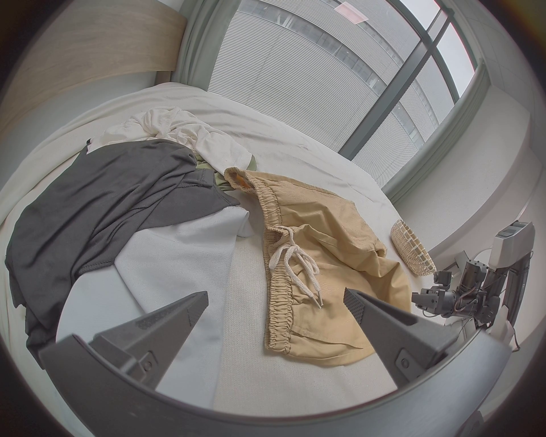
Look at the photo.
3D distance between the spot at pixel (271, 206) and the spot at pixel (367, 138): 144cm
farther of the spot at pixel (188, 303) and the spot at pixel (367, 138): the spot at pixel (367, 138)
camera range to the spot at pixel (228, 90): 84cm
